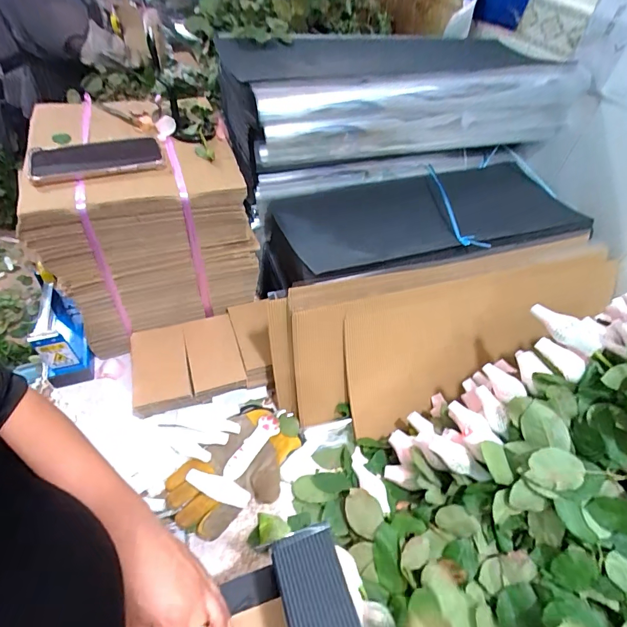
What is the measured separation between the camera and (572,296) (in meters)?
0.682

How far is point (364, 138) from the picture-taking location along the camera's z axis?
2.181ft

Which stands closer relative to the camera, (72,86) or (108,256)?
(108,256)

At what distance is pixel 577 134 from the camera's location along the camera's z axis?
2.413 ft

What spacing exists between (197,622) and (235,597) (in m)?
0.059

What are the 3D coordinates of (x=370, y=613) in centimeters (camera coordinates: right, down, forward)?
(6.1, 32.1, 40.2)

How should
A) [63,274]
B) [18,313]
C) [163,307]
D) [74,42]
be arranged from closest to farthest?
[63,274]
[163,307]
[74,42]
[18,313]

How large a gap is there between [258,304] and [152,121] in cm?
34.2

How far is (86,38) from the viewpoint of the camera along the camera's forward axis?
1.013m

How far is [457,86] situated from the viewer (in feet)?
2.225

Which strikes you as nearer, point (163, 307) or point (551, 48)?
point (163, 307)

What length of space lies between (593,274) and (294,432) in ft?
1.995

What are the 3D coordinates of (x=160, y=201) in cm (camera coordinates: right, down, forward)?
(-19.9, -14.6, 48.9)

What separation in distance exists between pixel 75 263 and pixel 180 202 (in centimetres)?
16.5

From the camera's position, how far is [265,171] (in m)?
0.635

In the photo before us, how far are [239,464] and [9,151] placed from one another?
2116 mm

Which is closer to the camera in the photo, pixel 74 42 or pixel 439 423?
pixel 439 423

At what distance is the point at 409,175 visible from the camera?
827mm

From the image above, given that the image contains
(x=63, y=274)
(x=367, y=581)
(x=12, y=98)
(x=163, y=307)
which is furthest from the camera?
(x=12, y=98)

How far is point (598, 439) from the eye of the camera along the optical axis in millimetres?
419

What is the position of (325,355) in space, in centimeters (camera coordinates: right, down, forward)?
(1.8, 6.2, 56.0)

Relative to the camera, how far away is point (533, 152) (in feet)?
2.620

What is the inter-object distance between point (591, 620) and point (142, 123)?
2.778ft
